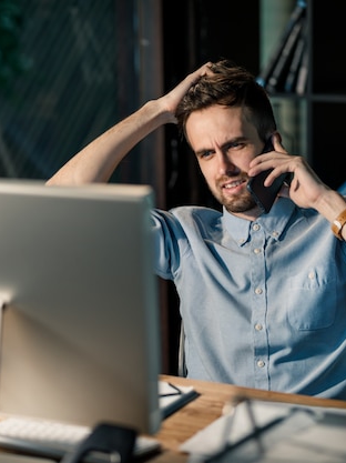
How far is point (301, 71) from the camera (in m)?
3.50
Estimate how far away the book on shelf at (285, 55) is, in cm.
352.0
